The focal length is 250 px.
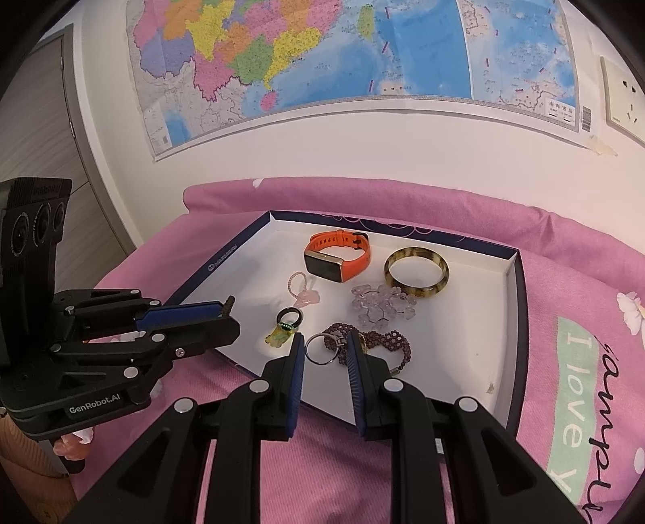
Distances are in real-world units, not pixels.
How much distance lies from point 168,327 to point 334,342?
0.383ft

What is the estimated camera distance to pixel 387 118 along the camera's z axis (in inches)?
9.56

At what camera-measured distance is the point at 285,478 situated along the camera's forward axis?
0.114m

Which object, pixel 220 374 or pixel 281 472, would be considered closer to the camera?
pixel 281 472

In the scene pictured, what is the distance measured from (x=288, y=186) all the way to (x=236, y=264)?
162mm

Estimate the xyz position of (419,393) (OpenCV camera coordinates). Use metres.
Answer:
(0.031, 0.038, 0.071)

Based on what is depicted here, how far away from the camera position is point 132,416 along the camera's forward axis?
0.489 ft

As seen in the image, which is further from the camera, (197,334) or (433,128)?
(433,128)

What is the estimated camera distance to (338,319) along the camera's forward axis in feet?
0.657

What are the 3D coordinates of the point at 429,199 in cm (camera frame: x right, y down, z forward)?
(12.7, -9.5, 26.6)

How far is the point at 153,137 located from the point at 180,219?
1.042ft

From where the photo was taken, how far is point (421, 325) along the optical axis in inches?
7.05

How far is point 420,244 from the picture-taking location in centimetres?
23.1

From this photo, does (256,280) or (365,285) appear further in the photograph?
(256,280)

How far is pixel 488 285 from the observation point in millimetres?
191

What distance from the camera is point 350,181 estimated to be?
31.6cm

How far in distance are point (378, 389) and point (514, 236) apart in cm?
26.5
